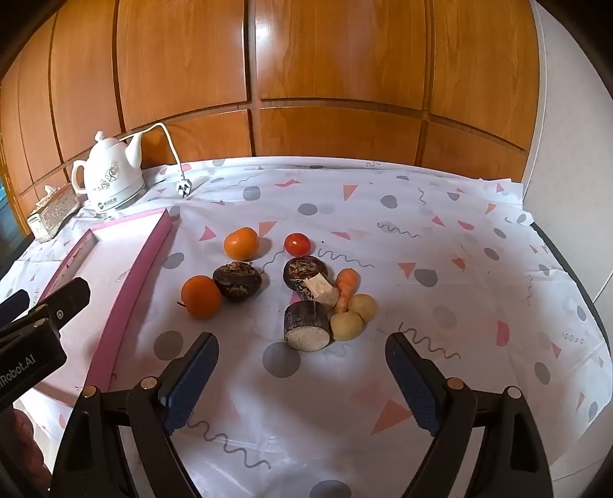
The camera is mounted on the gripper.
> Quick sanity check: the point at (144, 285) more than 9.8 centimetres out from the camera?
yes
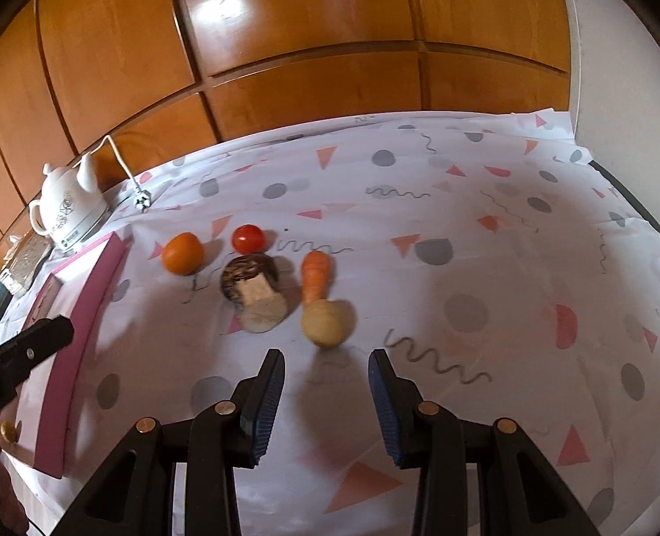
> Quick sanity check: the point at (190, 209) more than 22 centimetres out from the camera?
yes
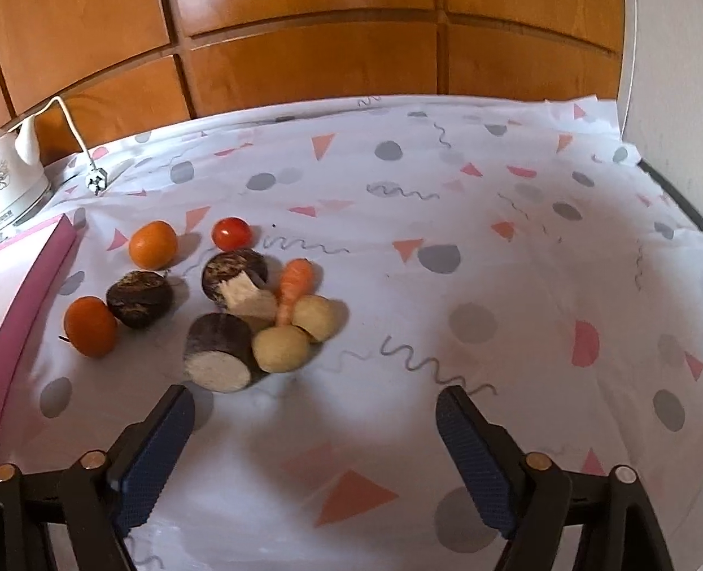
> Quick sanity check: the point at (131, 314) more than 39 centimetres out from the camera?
no
